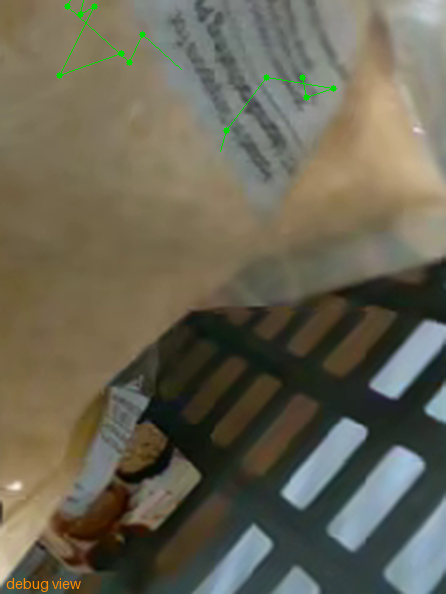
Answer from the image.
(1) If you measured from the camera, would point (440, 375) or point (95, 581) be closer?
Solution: I'd say point (440, 375).
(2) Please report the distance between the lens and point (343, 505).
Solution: About 17.1cm.
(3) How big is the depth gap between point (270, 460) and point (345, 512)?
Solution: My estimate is 3.0cm.
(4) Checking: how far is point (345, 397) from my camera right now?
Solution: Roughly 19.7cm from the viewpoint.
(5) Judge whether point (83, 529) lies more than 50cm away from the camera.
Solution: Nope
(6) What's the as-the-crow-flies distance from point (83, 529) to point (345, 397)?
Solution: roughly 7.9cm
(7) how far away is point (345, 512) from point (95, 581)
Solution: Somewhere around 8.2cm.
